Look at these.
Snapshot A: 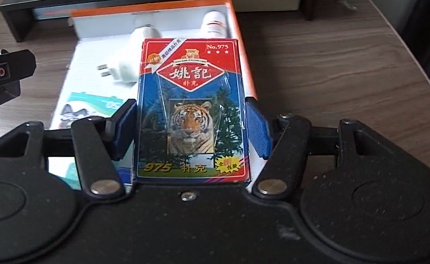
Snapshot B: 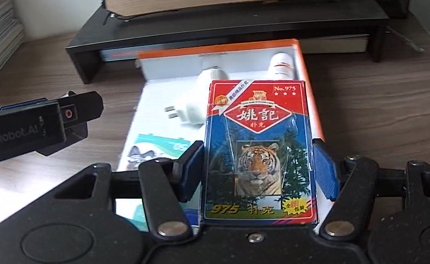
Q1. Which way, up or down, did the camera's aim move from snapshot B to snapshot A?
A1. Down

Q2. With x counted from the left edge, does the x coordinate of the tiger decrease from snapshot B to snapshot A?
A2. Yes

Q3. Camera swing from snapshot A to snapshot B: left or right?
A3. Left

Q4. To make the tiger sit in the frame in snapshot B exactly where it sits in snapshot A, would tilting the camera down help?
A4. Yes

